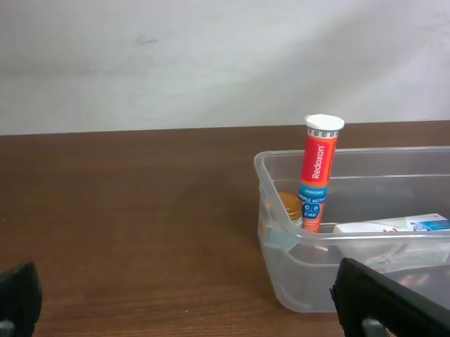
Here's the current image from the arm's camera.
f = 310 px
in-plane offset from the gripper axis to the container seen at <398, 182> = right: 226 mm, down: 84 mm
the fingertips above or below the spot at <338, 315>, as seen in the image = above
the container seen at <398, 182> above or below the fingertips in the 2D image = above
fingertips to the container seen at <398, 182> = 324 mm
